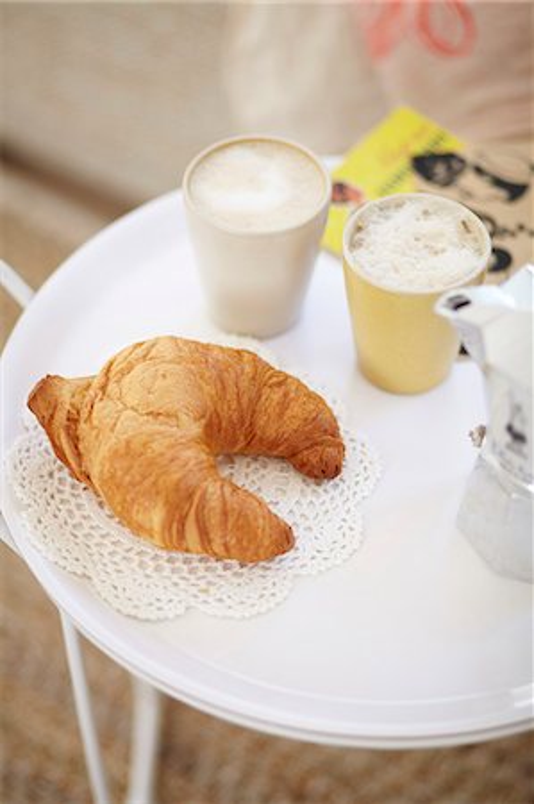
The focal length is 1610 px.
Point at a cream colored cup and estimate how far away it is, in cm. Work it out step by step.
Position in the image: (254, 259)
Edge pixels: (254, 136), (256, 336)
Apparent size = √((256 − 254)² + (336 − 136)²) = 200 px
Physical size ≈ 10.9 cm
Depth = focal length × physical size / apparent size = 1610 × 10.9 / 200 = 87.7 cm
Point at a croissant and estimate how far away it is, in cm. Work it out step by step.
Position in the image: (183, 440)
Edge pixels: (29, 404), (336, 472)
Apparent size = √((336 − 29)² + (472 − 404)²) = 314 px
Physical size ≈ 15.7 cm
Depth = focal length × physical size / apparent size = 1610 × 15.7 / 314 = 80.5 cm
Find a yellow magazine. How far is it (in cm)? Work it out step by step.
Position in the image: (383, 165)
Edge pixels: (324, 234), (431, 120)
Apparent size = √((431 − 324)² + (234 − 120)²) = 156 px
Physical size ≈ 9.8 cm
Depth = focal length × physical size / apparent size = 1610 × 9.8 / 156 = 101.1 cm
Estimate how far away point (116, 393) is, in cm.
80.9
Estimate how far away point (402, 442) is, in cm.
86.9
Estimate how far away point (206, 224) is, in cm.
85.2
